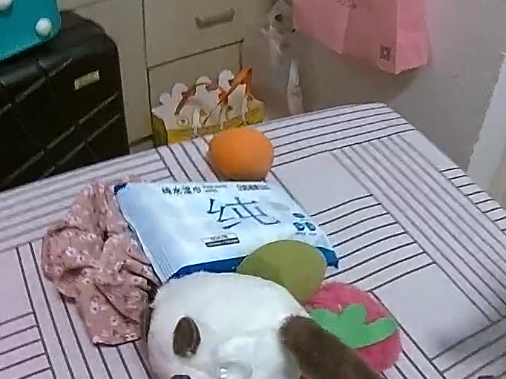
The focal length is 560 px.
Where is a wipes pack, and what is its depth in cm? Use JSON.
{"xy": [217, 229], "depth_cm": 31.0}
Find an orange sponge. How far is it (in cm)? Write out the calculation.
Position in the image: (240, 153)
Edge pixels: (206, 153), (274, 153)
Size in the image = 274 − 206 = 68 px
Actual size ≈ 5.1 cm
Depth = focal length × actual size / size in the image = 560 × 5.1 / 68 = 42.0 cm
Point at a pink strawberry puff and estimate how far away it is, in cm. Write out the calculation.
Position in the image: (359, 325)
Edge pixels: (320, 287), (399, 354)
Size in the image = √((399 − 320)² + (354 − 287)²) = 104 px
Actual size ≈ 5.7 cm
Depth = focal length × actual size / size in the image = 560 × 5.7 / 104 = 30.7 cm
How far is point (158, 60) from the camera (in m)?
1.154
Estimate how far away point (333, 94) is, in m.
1.197
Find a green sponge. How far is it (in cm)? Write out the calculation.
Position in the image: (284, 262)
Edge pixels: (255, 250), (323, 281)
Size in the image = √((323 − 255)² + (281 − 250)²) = 75 px
Actual size ≈ 4.2 cm
Depth = focal length × actual size / size in the image = 560 × 4.2 / 75 = 31.4 cm
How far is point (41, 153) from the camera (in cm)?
84.0
